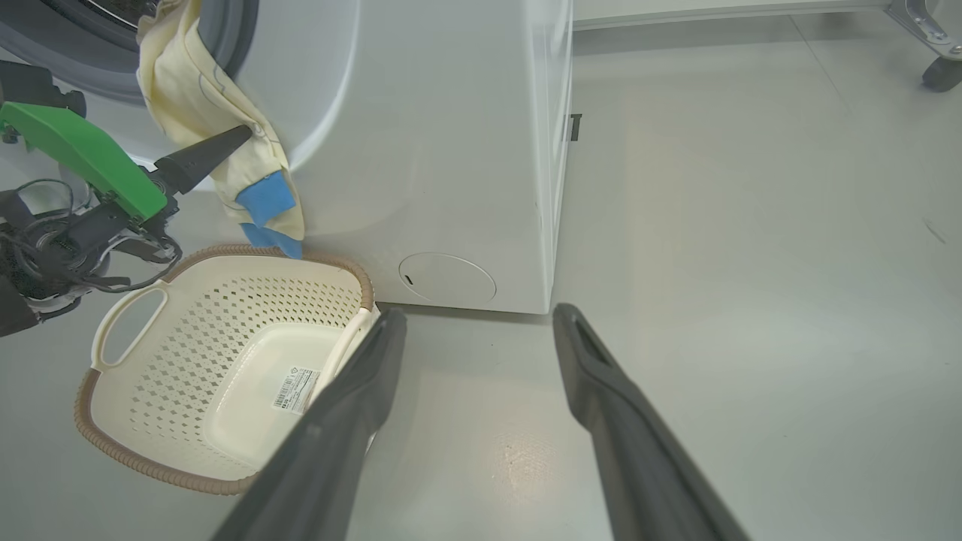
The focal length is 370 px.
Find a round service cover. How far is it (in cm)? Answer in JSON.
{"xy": [448, 279], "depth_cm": 39.7}
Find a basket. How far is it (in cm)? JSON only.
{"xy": [135, 457], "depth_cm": 29.2}
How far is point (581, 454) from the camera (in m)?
0.360
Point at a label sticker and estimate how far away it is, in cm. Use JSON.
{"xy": [296, 388], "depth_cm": 45.5}
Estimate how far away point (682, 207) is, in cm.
51.4
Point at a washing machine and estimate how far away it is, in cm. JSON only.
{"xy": [437, 150], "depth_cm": 25.7}
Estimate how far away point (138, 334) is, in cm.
40.2
